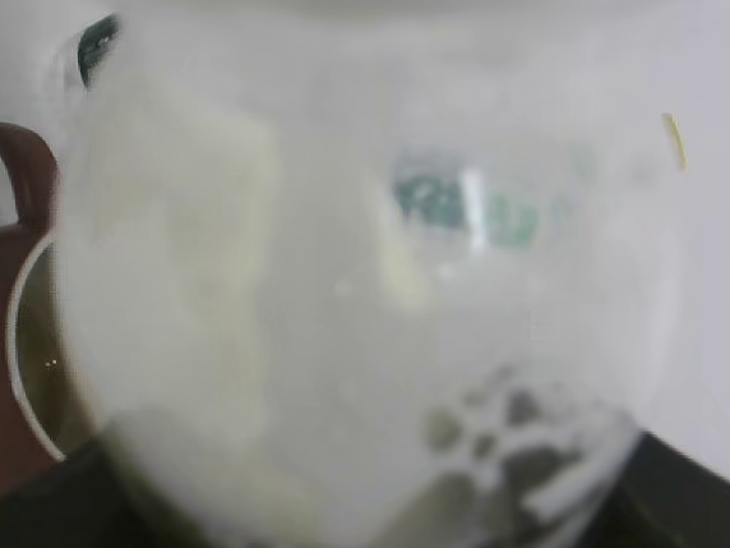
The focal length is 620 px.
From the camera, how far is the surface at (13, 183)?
approx. 0.176 m
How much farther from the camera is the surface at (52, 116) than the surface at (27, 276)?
approx. 0.119 m
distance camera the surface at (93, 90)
approx. 0.262 m
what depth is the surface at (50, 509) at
approx. 0.070 m
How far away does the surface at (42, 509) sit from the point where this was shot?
approx. 0.070 m
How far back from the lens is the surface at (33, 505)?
approx. 0.070 m
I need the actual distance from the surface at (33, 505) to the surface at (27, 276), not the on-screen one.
approx. 0.091 m
